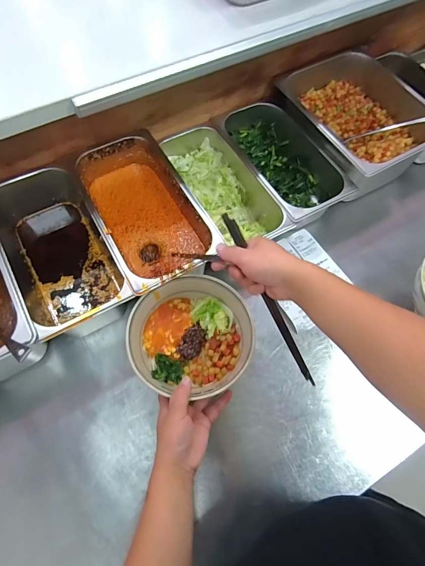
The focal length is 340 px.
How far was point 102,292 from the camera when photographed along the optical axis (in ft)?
2.043

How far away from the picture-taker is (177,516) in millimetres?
398

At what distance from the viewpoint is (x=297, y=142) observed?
0.805 metres

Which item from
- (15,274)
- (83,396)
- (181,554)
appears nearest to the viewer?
(181,554)

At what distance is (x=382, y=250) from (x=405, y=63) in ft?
1.560

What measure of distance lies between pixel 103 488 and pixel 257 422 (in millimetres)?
273

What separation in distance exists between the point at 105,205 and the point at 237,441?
1.665 feet

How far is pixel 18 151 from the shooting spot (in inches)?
23.33

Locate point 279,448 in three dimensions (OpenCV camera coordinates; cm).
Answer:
(11.6, 28.4, 58.1)

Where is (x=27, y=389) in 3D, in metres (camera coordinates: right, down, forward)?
(-0.337, 0.193, 0.613)

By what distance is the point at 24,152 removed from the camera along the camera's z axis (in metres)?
0.598

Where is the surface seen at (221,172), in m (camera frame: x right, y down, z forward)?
(0.021, -0.247, 0.753)

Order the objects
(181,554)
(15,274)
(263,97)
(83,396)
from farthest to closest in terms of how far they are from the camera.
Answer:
1. (263,97)
2. (83,396)
3. (15,274)
4. (181,554)

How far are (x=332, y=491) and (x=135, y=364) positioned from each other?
381 millimetres

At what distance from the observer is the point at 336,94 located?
82.2 centimetres

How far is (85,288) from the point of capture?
24.81 inches

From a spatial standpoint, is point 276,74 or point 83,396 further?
point 276,74

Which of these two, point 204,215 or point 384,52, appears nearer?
point 204,215

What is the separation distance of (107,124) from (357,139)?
22.45 inches

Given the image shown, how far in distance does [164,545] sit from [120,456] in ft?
0.695

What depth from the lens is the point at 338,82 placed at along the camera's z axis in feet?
2.723

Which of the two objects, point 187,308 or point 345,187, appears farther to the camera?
point 345,187

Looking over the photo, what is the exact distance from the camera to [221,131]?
29.06 inches
